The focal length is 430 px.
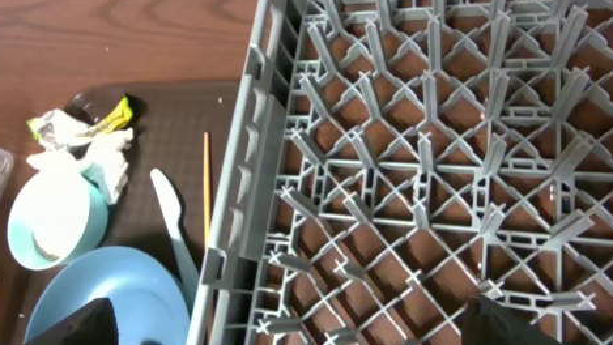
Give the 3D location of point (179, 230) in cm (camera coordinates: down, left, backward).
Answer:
(6.4, 14.0, -46.3)

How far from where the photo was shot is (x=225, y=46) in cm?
53.2

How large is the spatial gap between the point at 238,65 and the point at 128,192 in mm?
203

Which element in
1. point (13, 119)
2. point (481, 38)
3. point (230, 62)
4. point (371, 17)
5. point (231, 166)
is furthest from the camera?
point (13, 119)

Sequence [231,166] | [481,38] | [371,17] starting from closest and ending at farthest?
[231,166], [481,38], [371,17]

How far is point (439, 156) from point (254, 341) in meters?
0.25

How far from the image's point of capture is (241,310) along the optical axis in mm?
399

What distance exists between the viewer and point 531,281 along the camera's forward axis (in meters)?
0.35

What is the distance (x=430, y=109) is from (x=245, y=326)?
266mm

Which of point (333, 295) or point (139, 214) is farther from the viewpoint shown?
point (139, 214)

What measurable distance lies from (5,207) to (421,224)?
21.41 inches

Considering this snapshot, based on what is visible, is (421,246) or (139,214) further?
(139,214)

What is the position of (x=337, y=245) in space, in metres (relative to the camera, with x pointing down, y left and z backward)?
(0.069, -0.029, -0.402)

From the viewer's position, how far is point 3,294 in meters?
0.52

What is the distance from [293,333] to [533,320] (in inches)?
8.00

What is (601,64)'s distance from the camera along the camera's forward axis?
1.266 ft

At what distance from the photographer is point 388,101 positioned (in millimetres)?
436

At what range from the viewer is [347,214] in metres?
0.41

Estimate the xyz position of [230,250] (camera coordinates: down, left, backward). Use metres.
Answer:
(0.068, 0.067, -0.371)

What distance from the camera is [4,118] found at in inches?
24.43

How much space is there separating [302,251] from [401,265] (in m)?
0.10

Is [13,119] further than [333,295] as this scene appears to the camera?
Yes

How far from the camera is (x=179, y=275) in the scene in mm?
449
